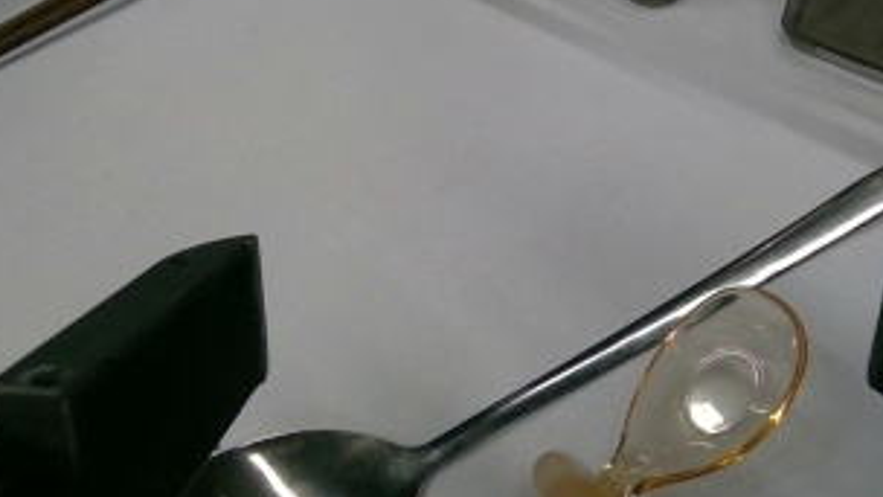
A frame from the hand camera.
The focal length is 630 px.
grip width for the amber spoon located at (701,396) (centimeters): 2.5
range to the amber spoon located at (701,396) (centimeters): 12.9
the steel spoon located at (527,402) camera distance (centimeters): 13.6
